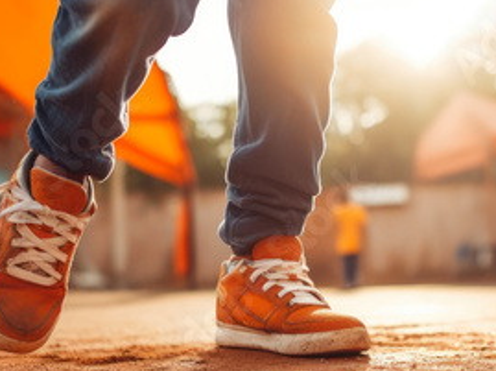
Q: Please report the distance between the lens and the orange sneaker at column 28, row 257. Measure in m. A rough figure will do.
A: About 1.6 metres.
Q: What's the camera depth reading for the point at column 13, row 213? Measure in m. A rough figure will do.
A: About 1.6 metres.
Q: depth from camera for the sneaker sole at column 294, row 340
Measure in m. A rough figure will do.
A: About 1.7 metres.
